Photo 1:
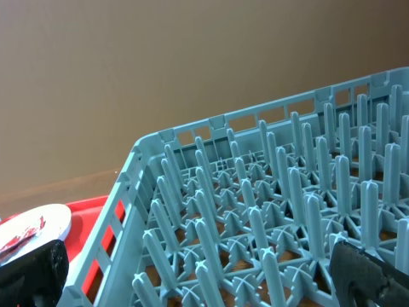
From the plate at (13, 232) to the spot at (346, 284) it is 53.7 cm.
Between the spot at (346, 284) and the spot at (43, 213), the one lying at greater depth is the spot at (43, 213).
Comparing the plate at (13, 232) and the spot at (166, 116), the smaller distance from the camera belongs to the plate at (13, 232).
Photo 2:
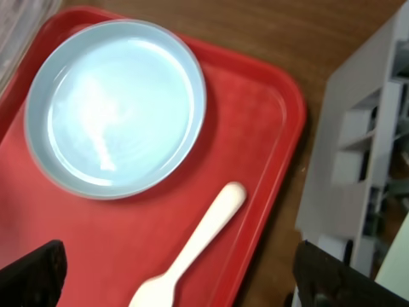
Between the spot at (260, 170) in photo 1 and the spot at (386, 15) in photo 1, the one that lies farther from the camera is the spot at (386, 15) in photo 1.
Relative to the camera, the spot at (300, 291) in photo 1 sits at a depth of 25.8 cm.
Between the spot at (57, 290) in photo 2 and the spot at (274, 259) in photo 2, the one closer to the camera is the spot at (57, 290) in photo 2.
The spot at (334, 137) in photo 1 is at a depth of 45.4 cm.
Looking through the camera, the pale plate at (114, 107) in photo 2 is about 28.2 cm away.
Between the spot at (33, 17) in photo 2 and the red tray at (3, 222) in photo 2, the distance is 22.6 cm.
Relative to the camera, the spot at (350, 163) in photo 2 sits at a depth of 20.8 cm.
